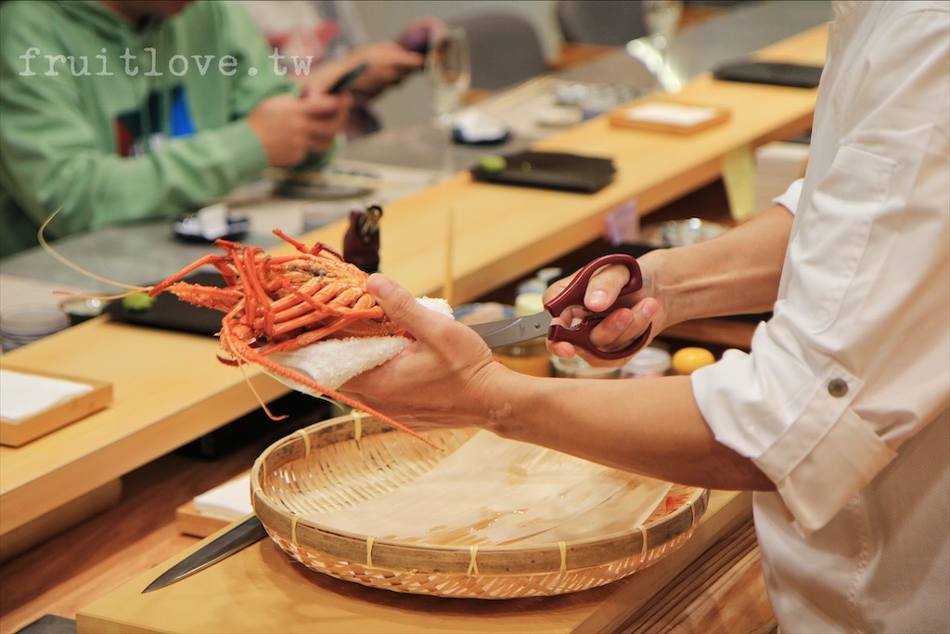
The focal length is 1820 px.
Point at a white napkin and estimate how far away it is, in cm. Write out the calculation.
Pixel: (347, 355)
Endpoints: (278, 380), (451, 315)
Size in the image = √((451 − 278)² + (380 − 315)²) = 185 px
Actual size ≈ 14.9 cm
Depth = focal length × actual size ÷ size in the image = 1820 × 14.9 ÷ 185 = 146.6 cm
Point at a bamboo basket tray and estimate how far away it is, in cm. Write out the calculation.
Pixel: (441, 567)
Endpoints: (250, 484), (680, 545)
Size in the image = √((680 − 250)² + (545 − 484)²) = 434 px
Actual size ≈ 36.2 cm
Depth = focal length × actual size ÷ size in the image = 1820 × 36.2 ÷ 434 = 151.8 cm
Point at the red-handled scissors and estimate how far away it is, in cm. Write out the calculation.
Pixel: (559, 306)
Endpoints: (485, 342), (639, 289)
Size in the image = √((639 − 485)² + (342 − 289)²) = 163 px
Actual size ≈ 14.8 cm
Depth = focal length × actual size ÷ size in the image = 1820 × 14.8 ÷ 163 = 165.3 cm
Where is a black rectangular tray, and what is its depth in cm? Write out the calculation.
Pixel: (550, 172)
Endpoints: (470, 170), (615, 172)
Size in the image = √((615 − 470)² + (172 − 170)²) = 145 px
Actual size ≈ 18.9 cm
Depth = focal length × actual size ÷ size in the image = 1820 × 18.9 ÷ 145 = 237.2 cm
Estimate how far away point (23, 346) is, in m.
1.894
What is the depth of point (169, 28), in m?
2.674
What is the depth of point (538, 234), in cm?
216.6
